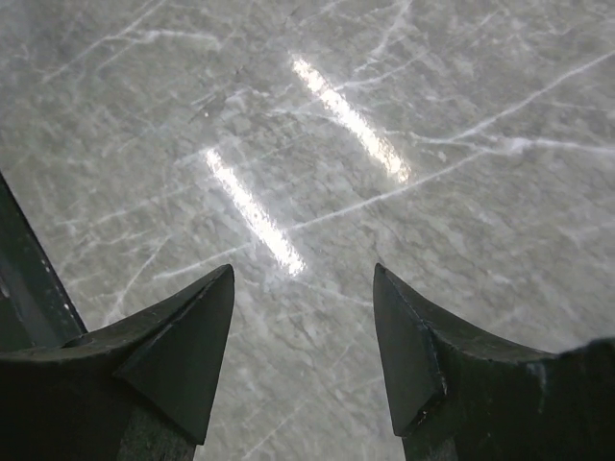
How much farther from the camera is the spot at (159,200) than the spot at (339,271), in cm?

6.4

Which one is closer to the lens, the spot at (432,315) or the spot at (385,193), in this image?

spot at (432,315)

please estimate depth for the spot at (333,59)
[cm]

34.0

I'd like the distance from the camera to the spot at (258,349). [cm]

34.3

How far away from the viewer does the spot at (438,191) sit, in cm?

30.4

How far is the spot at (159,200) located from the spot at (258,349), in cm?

18.3

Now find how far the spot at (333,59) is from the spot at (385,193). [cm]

13.3

